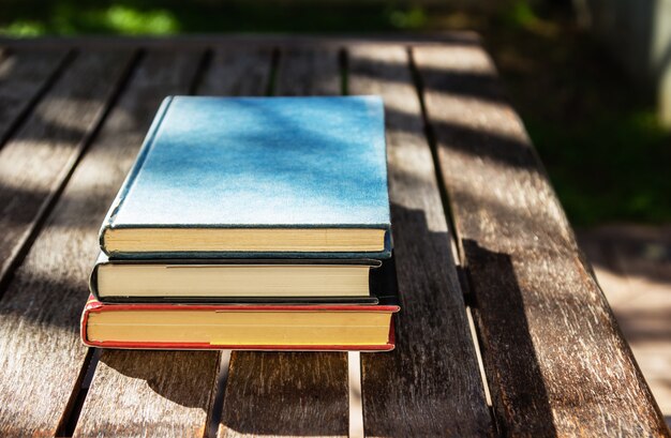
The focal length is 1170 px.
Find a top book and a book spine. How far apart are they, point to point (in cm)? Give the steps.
Top book: pixel (256, 180), depth ~ 58.8 cm
Book spine: pixel (133, 171), depth ~ 59.3 cm
Difference across the image ~ 6.3 cm
Depth difference = 59.3 - 58.8 = 0.5 cm
Distance = sqrt(difference across the image**2 + depth difference**2) = sqrt(6.3**2 + 0.5**2) = 6.3 cm
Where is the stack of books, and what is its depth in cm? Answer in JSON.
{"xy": [251, 231], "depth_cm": 54.6}
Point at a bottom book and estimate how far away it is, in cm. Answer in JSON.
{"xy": [238, 326], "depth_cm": 56.7}
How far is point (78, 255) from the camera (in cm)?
65.5
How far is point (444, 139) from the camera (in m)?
0.798
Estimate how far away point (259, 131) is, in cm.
64.4
